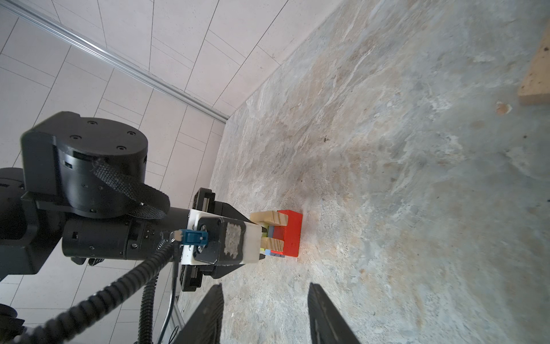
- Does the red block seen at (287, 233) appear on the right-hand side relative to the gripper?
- Yes
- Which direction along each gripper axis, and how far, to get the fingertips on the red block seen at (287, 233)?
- 3.4 cm to the right; 9.3 cm down; 15.4 cm forward
